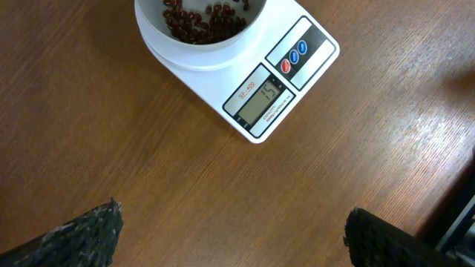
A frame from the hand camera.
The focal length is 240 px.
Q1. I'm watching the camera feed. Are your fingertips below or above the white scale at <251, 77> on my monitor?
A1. below

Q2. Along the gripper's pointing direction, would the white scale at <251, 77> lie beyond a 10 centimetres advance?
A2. yes

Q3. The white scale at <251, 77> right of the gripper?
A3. yes

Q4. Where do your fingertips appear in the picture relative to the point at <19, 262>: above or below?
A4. above

